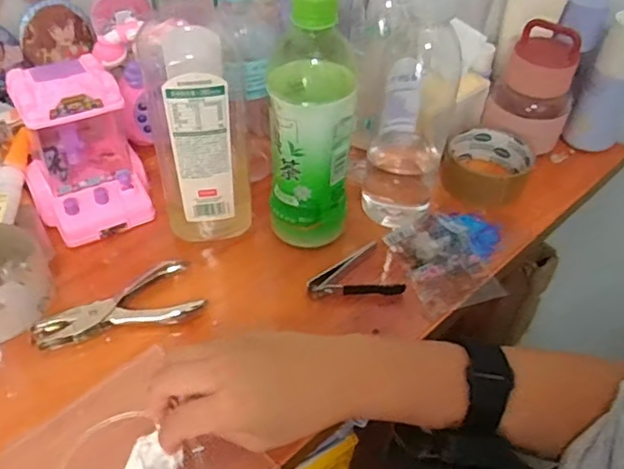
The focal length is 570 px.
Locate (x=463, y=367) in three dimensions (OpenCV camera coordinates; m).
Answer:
(0.093, 0.081, 0.349)

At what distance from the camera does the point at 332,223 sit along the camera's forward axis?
19.42 inches

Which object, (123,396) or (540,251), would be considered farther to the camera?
(540,251)

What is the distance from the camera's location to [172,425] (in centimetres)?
33.3

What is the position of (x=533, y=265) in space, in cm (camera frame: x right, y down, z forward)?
(27.5, 3.9, 70.2)

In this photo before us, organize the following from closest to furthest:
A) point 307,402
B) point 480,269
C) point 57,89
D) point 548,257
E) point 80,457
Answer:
point 307,402
point 80,457
point 57,89
point 480,269
point 548,257

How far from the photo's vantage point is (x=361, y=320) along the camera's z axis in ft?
1.51

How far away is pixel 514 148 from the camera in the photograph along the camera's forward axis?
21.25 inches

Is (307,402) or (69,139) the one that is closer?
(307,402)

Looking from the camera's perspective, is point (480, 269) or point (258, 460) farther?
point (480, 269)

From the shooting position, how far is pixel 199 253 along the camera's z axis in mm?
503

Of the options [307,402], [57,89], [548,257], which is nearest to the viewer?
[307,402]

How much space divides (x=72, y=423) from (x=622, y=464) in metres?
0.33

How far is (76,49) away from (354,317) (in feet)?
1.27

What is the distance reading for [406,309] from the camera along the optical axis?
0.46 meters

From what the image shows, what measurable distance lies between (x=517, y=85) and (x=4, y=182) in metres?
0.46

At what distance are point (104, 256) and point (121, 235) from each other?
2.3 cm

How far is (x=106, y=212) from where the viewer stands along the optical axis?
0.49 meters

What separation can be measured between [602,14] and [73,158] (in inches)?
19.19

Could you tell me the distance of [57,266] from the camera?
474 mm

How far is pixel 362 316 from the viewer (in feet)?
1.52

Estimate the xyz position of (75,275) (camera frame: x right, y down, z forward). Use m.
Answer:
(-0.197, 0.034, 0.473)

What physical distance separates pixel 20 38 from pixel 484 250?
18.51 inches
